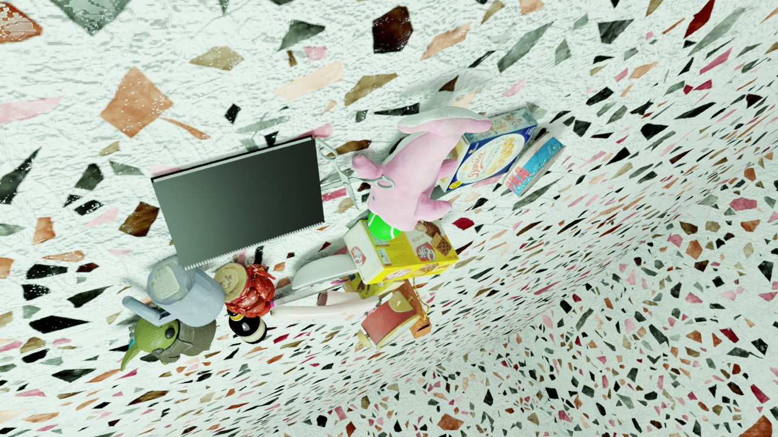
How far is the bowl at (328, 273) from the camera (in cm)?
108.5
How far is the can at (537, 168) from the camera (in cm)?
105.7
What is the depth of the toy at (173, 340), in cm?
98.8
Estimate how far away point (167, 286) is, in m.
0.83
